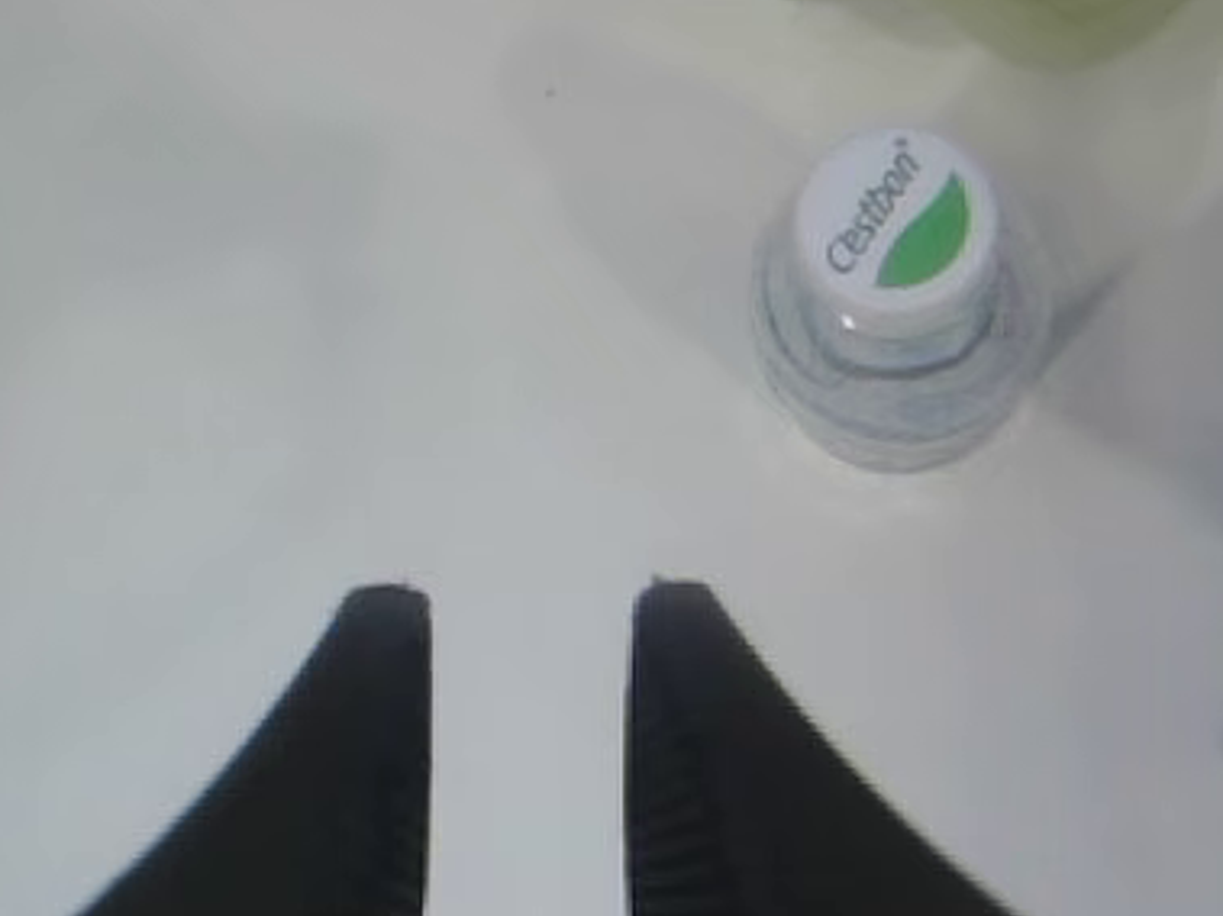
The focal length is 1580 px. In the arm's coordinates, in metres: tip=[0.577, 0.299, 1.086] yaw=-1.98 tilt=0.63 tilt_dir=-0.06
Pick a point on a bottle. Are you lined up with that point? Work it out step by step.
Bottle: pixel (898, 288)
Spot straight below the gripper: (793, 655)
Gap right in the image ≈ 0.029 m
Gap up in the image ≈ 0.059 m
Image right, in the arm's axes = (cos(yaw), sin(yaw)) = (cos(-1.98), sin(-1.98)) = (-0.398, -0.917)
Image up, in the arm's axes = (-sin(yaw), cos(yaw)) = (0.917, -0.398)
Move = gap right * image right + gap up * image up = 0.029 * (-0.398, -0.917) + 0.059 * (0.917, -0.398) = (0.043, -0.050) m
Target = tip + move = (0.577, 0.299) + (0.043, -0.050) = (0.620, 0.249) m
Length of the move = sqrt(0.043^2 + (-0.050)^2) = 0.066 m
Lined up (within 0.02 m)? 0.066 >= 0.02, so no
